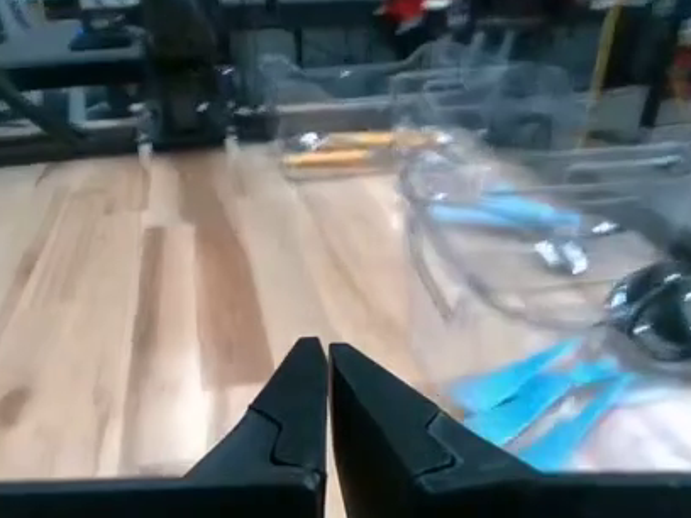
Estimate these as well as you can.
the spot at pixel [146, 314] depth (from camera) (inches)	15
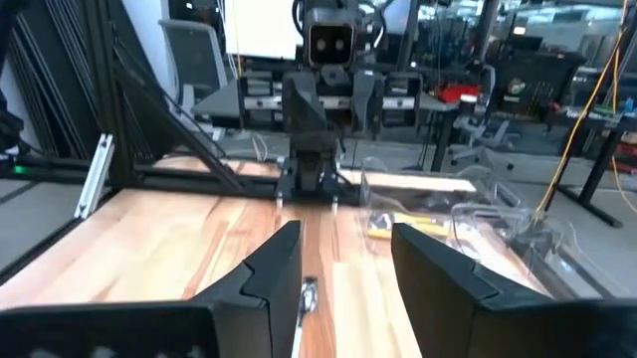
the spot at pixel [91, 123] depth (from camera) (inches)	97
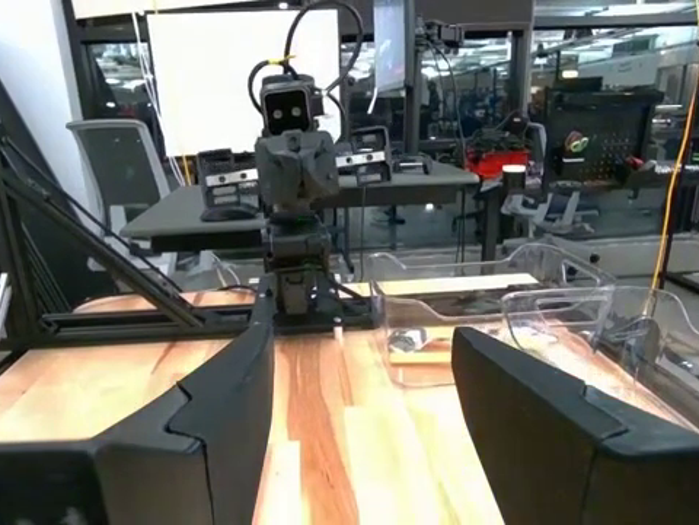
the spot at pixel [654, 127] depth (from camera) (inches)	91
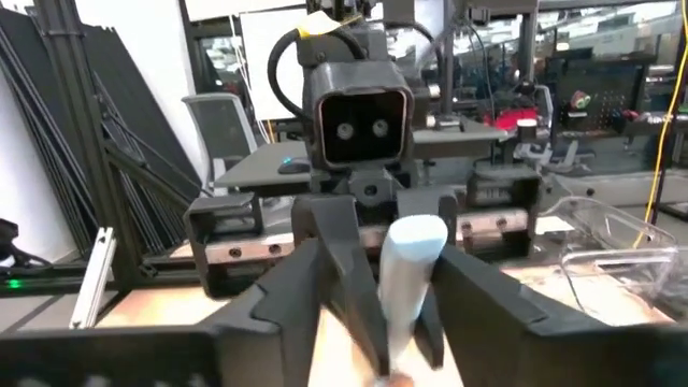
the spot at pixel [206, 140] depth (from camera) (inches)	87
